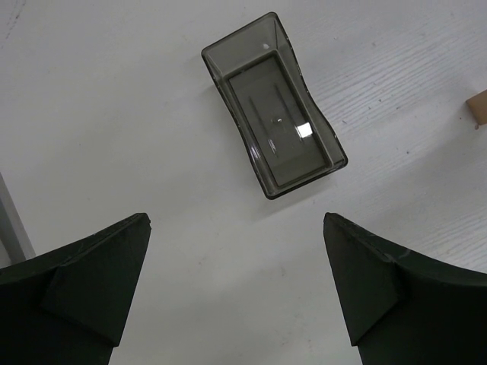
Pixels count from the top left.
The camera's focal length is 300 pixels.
Question: Before I do anything, I need to know how wide the dark translucent rectangular bin is. I need it in inches. Tell me briefly.
Answer: 3.4 inches, roughly.

Question: please estimate depth for the dark translucent rectangular bin
I need it in inches. Tell me briefly.
Answer: Estimated at 13.1 inches.

